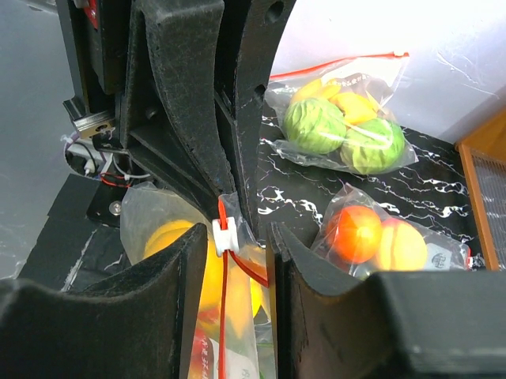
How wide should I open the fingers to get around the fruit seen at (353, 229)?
7.7 cm

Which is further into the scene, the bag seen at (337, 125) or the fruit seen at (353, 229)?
the bag

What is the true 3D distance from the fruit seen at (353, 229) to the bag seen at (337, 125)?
16.9 cm

